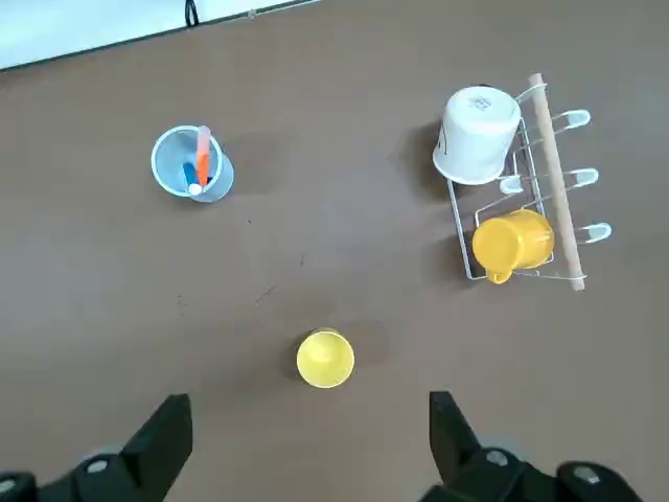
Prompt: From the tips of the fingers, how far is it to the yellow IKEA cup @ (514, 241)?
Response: 14.8 inches, roughly.

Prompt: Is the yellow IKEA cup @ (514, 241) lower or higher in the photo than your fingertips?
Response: The yellow IKEA cup @ (514, 241) is higher in the photo.

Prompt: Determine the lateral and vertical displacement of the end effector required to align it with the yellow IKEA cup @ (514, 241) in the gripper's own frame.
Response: The gripper should go 8.3 inches right and 1.3 inches up.

